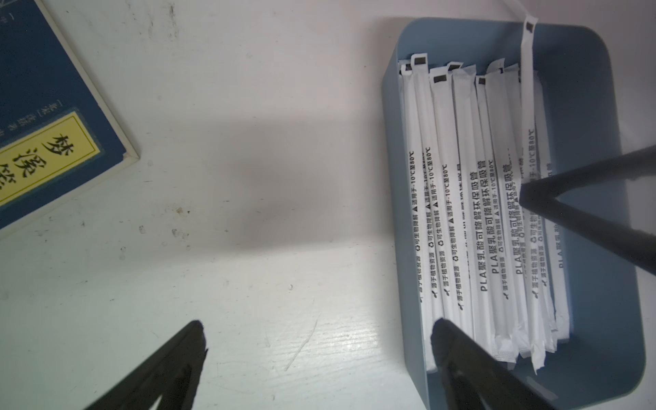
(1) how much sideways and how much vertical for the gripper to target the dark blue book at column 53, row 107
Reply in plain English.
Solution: Correction is 7 inches to the left and 3 inches up.
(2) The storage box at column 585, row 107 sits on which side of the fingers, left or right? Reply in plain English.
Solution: Right, judging by the image.
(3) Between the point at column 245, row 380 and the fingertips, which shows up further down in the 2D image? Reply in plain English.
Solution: The point at column 245, row 380 is further down in the 2D image.
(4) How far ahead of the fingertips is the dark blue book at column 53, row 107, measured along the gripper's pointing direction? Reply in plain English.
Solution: 4 inches along the approach axis.
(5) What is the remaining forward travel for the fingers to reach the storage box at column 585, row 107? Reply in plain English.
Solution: 6 inches in the pointing direction.
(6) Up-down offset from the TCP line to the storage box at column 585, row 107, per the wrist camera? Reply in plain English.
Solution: 3 inches up.
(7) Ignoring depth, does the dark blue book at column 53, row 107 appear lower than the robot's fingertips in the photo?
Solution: No.
